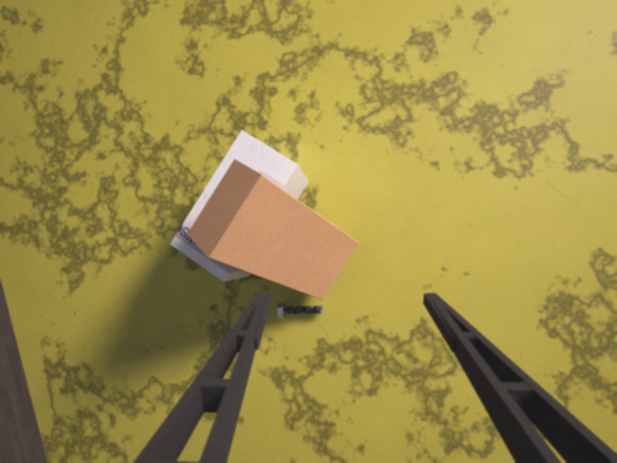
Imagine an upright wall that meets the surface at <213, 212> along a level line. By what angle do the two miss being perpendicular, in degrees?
34
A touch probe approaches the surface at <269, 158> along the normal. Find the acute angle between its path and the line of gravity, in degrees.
0
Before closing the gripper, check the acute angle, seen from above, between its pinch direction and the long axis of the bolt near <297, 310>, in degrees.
3
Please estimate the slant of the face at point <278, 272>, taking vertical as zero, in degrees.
34
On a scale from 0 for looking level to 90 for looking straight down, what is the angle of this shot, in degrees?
81
